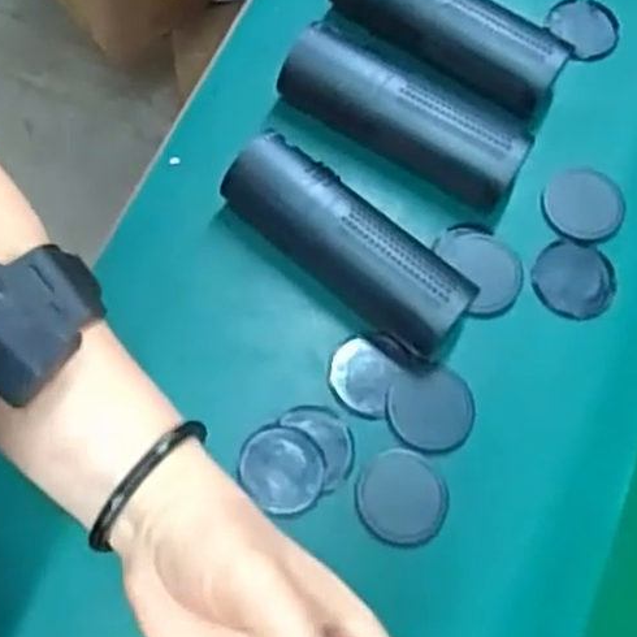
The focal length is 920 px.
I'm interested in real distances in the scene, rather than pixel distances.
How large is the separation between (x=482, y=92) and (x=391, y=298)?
176mm

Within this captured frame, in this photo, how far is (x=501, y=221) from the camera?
2.027 ft

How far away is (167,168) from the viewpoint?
60.9 centimetres

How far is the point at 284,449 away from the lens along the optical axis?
558 mm

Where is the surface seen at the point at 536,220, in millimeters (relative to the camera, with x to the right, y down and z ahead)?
(142, -67, 626)

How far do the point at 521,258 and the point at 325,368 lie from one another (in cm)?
14.8

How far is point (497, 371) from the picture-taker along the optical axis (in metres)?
0.60

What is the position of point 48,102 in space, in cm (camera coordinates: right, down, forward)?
(-45.2, -36.1, 147.4)

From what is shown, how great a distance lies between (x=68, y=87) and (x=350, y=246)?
1050 mm

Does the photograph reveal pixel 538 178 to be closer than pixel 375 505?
No

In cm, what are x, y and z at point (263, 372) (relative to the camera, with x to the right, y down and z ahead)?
(-3.5, 3.2, 57.8)

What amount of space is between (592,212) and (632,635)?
0.863ft

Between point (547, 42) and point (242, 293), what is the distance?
0.26m

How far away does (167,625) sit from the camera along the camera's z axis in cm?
34.9

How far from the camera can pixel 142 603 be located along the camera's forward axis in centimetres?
34.9

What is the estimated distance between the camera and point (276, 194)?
0.56 meters

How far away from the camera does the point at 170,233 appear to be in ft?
1.96

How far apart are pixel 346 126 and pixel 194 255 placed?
133 mm

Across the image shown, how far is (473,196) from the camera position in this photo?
0.61m
